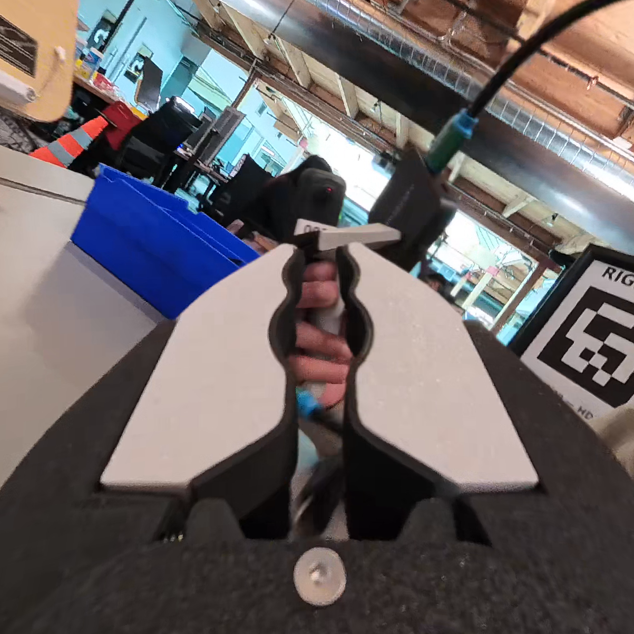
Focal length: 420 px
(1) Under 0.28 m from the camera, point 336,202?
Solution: Nope
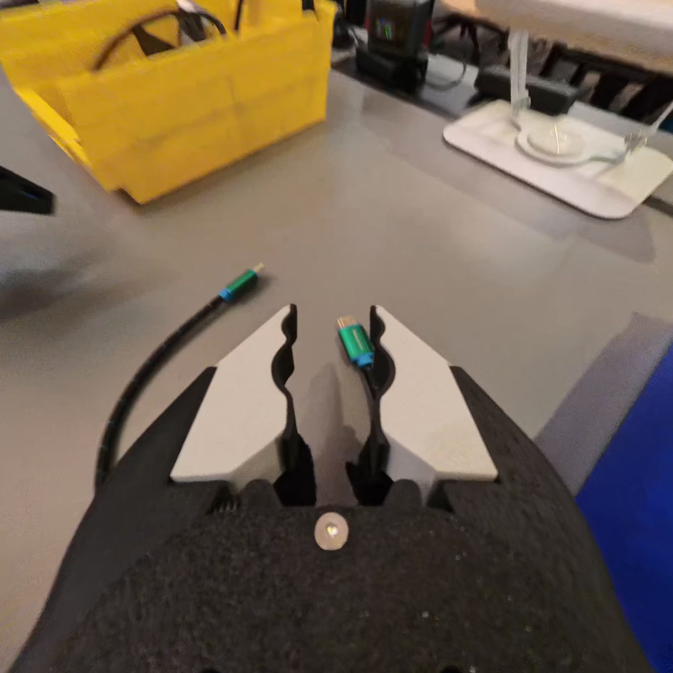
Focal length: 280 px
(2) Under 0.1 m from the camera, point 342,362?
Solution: Nope
